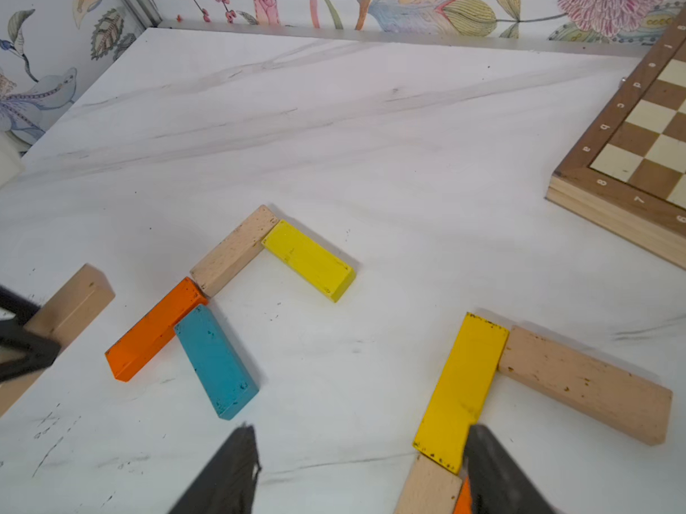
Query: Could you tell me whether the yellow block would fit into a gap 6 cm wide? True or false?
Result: true
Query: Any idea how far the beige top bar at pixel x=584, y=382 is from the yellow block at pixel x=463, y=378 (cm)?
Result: 7.1 cm
